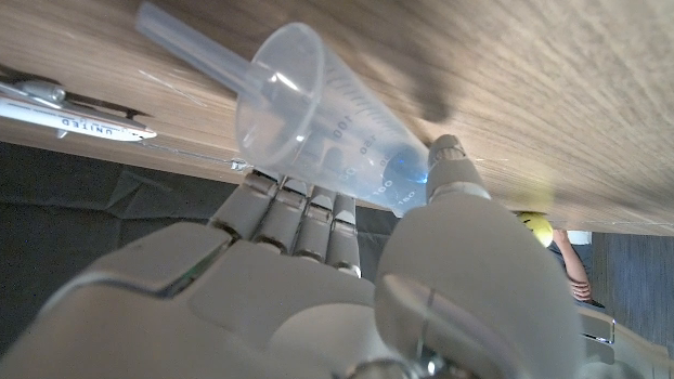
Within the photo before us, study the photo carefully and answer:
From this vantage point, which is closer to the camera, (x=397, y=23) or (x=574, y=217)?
(x=397, y=23)

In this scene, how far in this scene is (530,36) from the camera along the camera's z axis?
7.9 centimetres

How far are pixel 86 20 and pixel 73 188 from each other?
0.563 meters

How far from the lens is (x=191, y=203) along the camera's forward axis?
551 mm

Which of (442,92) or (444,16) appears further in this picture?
(442,92)

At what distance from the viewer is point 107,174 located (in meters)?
0.497

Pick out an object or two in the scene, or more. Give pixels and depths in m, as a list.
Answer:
- toy plane (63, 113): 0.170 m

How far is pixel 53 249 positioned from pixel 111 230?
8.9 cm

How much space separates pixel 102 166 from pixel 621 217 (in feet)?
3.044

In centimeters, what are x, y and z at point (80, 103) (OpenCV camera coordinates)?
(-19.8, -6.1, 19.0)

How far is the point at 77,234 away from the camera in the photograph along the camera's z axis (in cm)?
47.4

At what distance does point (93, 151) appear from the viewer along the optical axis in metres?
0.394

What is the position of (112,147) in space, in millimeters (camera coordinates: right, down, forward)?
(-319, -54, 347)

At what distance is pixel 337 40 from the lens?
9.2 cm

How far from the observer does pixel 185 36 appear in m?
0.099

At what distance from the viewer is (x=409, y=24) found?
0.265 ft

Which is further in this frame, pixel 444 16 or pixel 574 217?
pixel 574 217

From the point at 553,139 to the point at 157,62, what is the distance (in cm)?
22.3
